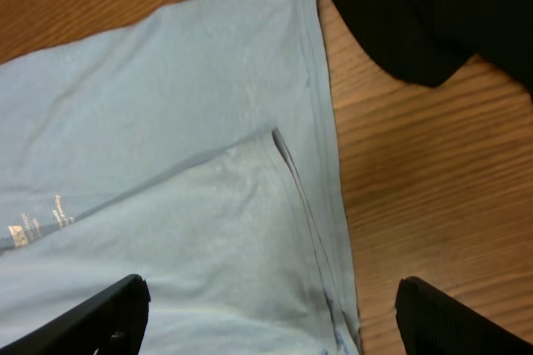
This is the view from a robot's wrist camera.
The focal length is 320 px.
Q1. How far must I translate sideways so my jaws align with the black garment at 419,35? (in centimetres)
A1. It's 9.5 centimetres to the right.

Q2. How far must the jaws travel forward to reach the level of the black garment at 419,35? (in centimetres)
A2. Close to 15.3 centimetres.

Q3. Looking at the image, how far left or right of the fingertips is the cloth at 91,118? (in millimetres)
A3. Something like 159 millimetres to the left.

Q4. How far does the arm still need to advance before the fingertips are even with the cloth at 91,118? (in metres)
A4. 0.201 metres along the approach axis.

